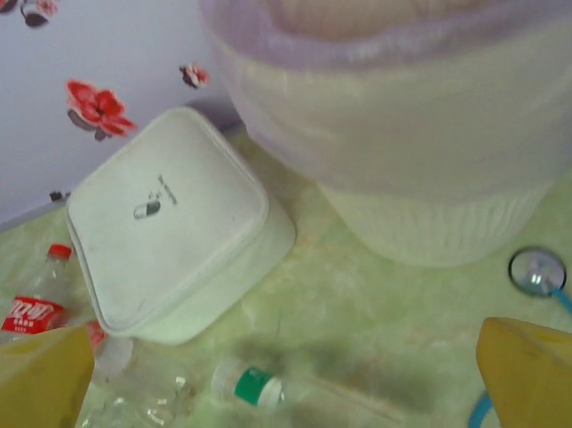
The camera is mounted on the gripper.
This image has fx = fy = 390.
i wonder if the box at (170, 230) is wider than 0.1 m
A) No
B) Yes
B) Yes
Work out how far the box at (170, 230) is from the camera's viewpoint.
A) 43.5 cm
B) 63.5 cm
A) 43.5 cm
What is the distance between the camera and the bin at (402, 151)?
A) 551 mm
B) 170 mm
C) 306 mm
B) 170 mm
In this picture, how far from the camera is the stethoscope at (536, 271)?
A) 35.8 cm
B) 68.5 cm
A) 35.8 cm
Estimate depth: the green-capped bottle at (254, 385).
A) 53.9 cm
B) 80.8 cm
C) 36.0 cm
C) 36.0 cm
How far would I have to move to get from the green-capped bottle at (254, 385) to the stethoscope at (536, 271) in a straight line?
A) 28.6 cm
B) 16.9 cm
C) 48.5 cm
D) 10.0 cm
A) 28.6 cm
